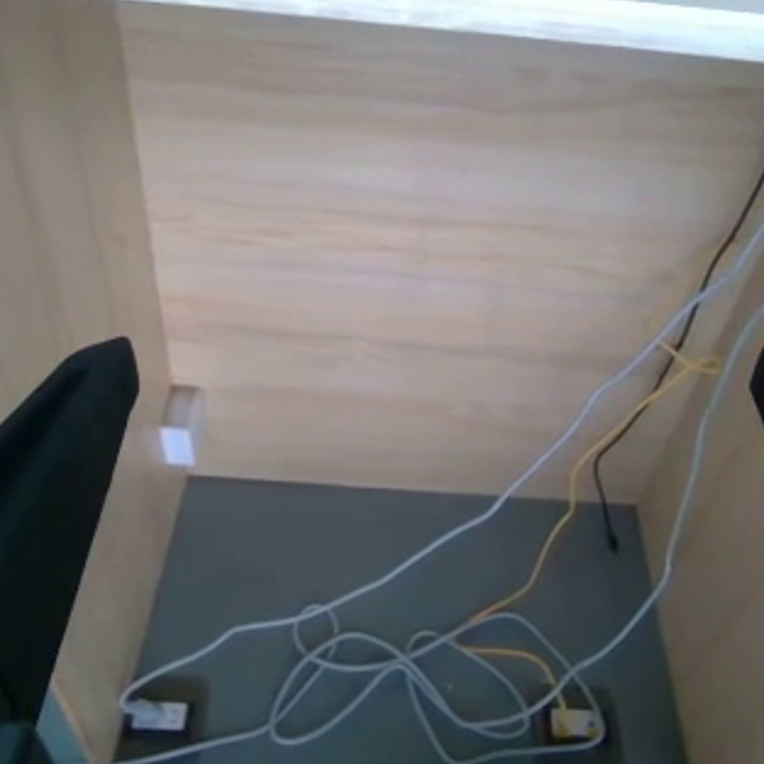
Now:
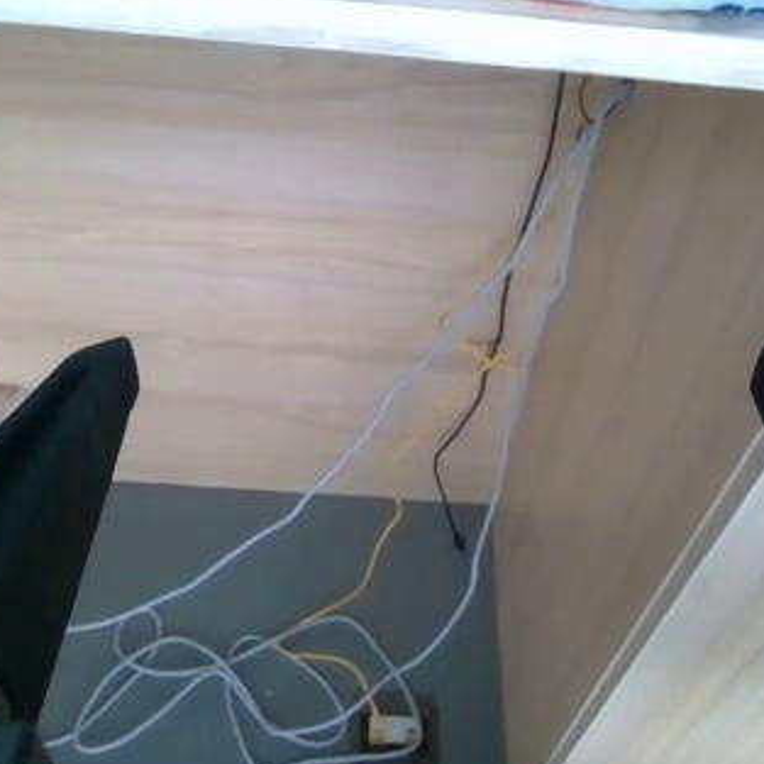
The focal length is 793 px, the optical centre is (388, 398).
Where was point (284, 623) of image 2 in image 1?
[457, 620]
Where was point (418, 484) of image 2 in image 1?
[583, 486]
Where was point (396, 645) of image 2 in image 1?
[569, 641]
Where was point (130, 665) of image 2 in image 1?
[313, 660]
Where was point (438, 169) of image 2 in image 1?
[659, 180]
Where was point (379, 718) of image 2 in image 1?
[562, 712]
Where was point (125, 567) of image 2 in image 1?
[295, 566]
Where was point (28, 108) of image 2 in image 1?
[269, 120]
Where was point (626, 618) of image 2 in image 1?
out of view
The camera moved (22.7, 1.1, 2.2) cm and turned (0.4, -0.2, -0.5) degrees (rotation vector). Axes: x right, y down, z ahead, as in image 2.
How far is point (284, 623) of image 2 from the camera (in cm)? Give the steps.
Same point in image 1: (457, 620)
Lens distortion: small
With the camera's turn undone = (457, 620) rotated by (-0.4, 0.2, 0.5) degrees = (458, 627)
Parallax in x = 458 - 284 = 174 px
Pixels from centre = 458 - 388 = 70 px
Depth = (focal length * move right - pixels from centre * move ahead) / parallax = (793 * 22.7 - 70 * 2.2) / 174 = (18001.1 - 154) / 174 = 17847.1 / 174 = 102.6 cm
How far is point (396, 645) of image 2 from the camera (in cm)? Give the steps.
Same point in image 1: (569, 641)
Lens distortion: small
With the camera's turn undone = (569, 641) rotated by (-0.4, 0.2, 0.5) degrees = (570, 649)
Parallax in x = 570 - 396 = 174 px
Pixels from centre = 570 - 388 = 182 px
Depth = (focal length * move right - pixels from centre * move ahead) / parallax = (793 * 22.7 - 182 * 2.2) / 174 = (18001.1 - 400.4) / 174 = 17600.7 / 174 = 101.2 cm
